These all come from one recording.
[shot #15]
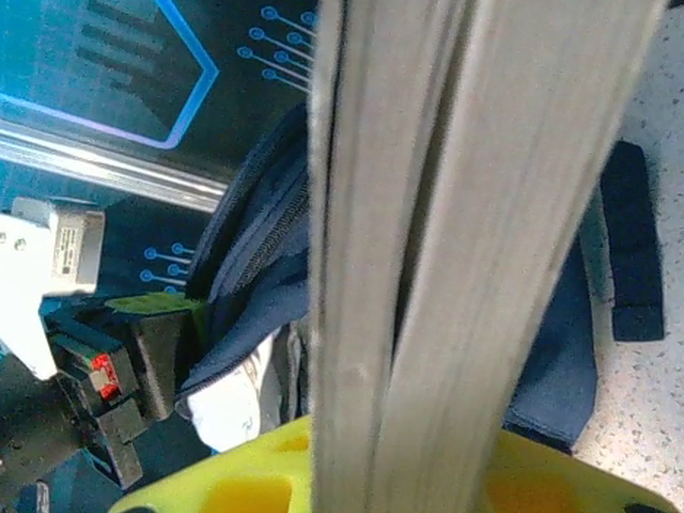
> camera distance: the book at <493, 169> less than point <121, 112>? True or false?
true
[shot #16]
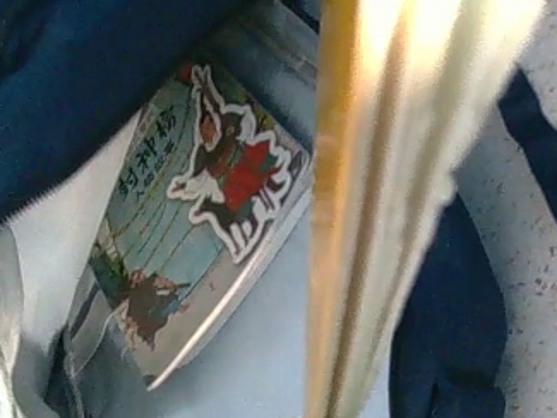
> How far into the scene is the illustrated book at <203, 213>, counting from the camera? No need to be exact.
Around 38 centimetres.
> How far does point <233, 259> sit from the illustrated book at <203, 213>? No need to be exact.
Roughly 4 centimetres in a straight line.
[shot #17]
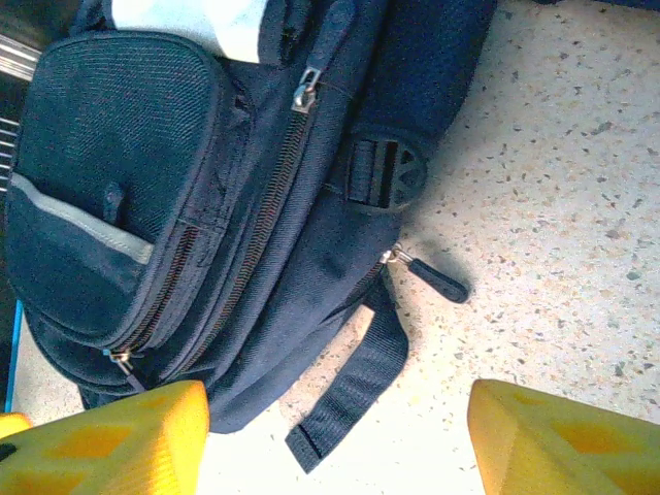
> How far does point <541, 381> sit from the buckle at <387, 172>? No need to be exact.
Looks like 11 centimetres.
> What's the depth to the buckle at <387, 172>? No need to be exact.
16 centimetres, roughly.
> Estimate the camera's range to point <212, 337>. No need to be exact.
The depth is 19 centimetres.
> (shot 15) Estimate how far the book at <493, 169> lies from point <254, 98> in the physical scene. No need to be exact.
Looks like 75 centimetres.
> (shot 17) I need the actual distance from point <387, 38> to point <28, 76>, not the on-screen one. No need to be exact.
It's about 73 centimetres.
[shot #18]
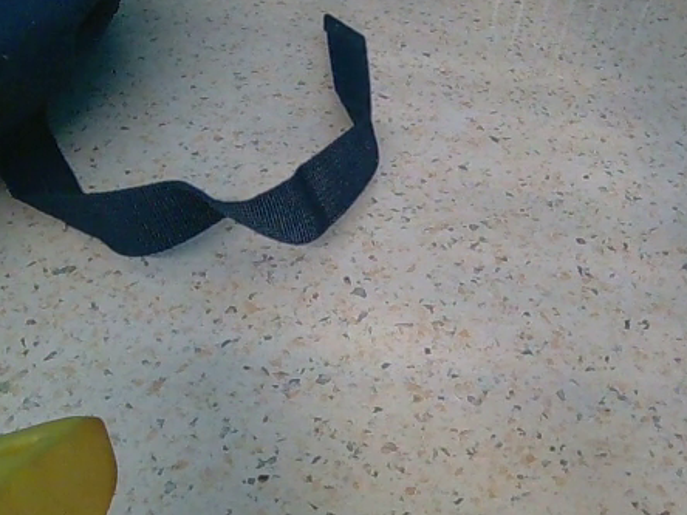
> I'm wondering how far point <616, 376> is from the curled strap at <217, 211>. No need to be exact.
About 14 centimetres, straight-line.
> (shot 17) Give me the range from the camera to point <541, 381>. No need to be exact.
17 centimetres.
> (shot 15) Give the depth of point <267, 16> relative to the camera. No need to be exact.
The camera is 62 centimetres from point <267, 16>.
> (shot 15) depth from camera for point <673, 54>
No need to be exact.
30 centimetres.
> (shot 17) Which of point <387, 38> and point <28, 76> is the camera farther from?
Point <28, 76> lies farther out.
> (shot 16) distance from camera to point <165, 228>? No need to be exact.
It's about 39 centimetres away.
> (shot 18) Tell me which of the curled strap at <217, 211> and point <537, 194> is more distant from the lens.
Point <537, 194> is farther.
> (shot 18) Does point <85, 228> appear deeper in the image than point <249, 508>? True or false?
true
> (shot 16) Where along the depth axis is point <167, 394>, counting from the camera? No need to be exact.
I'd estimate 39 centimetres.
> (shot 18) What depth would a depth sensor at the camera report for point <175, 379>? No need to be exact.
Roughly 19 centimetres.
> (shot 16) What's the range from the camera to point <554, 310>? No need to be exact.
Close to 30 centimetres.
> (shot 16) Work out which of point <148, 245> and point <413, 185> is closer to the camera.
Point <413, 185> is nearer.
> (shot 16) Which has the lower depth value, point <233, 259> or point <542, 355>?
Point <542, 355> is in front.
